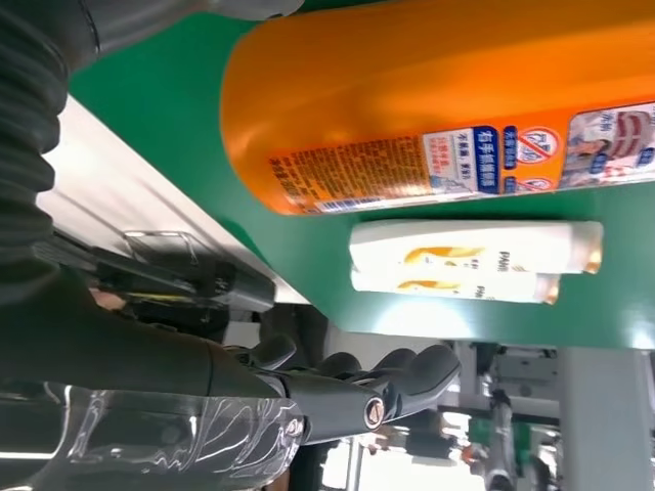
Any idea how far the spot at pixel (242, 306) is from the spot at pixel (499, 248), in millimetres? Straight line: 310 mm.
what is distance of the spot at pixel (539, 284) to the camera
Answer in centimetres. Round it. I'd estimate 34 cm.
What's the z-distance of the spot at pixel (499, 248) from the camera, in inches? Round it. Roughly 12 in.
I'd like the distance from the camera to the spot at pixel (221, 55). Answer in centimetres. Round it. It's about 22 cm away.
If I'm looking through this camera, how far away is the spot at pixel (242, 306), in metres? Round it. It's about 0.51 m away.
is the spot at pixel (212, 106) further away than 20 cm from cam Yes
